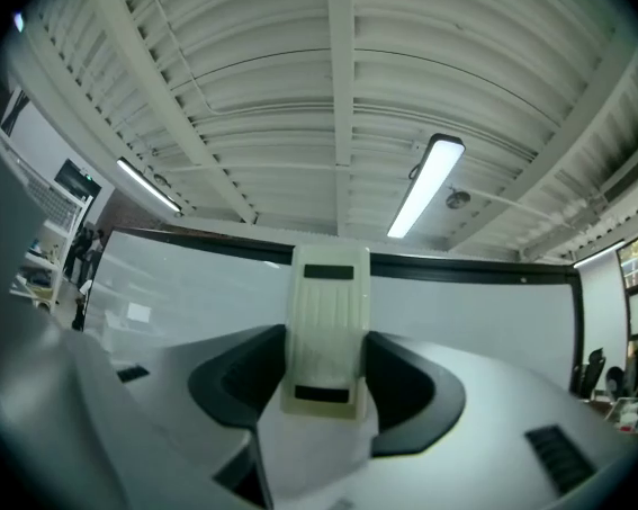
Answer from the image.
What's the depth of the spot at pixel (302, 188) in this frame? 192.4 centimetres
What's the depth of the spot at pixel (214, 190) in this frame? 231.7 centimetres
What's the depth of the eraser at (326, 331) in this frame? 9.7 centimetres
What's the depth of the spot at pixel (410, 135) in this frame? 102.1 centimetres
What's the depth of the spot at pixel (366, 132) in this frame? 109.8 centimetres
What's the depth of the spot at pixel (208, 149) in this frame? 151.3 centimetres
